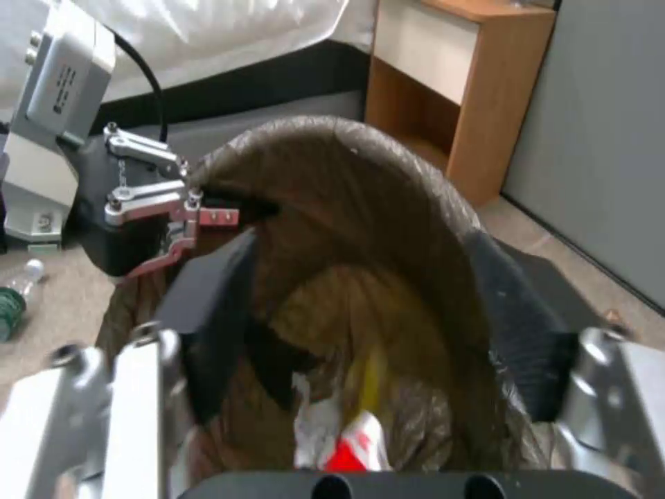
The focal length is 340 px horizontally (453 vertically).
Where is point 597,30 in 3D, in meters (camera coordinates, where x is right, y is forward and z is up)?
(0.686, 0.889, 0.407)

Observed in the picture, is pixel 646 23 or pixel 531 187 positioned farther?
pixel 531 187

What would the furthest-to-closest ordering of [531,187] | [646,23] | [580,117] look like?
[531,187], [580,117], [646,23]

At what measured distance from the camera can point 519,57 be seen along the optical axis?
0.931 m

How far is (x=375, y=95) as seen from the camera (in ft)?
3.963

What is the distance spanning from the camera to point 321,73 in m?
1.074

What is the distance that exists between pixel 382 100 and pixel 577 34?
1.899 ft

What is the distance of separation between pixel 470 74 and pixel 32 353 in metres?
1.037

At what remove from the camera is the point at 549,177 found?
1.064 metres

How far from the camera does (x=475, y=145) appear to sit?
988 millimetres

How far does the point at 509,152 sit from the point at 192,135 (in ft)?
3.191

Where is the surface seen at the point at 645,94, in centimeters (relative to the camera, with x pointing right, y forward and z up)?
(76.4, 83.6, 26.4)

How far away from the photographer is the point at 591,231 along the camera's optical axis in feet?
3.273

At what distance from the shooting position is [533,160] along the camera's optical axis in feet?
3.598

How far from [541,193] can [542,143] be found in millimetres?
120

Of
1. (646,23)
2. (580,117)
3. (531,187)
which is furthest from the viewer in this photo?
(531,187)

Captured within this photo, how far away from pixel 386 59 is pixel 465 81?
0.294 metres

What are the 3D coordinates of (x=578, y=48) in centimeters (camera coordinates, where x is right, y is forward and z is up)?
(66.6, 92.8, 38.8)

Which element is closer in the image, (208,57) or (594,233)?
(208,57)

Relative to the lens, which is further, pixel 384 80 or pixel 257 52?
pixel 384 80

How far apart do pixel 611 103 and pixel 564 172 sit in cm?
17.8

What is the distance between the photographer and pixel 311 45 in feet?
3.318

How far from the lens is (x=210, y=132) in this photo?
3.037 ft
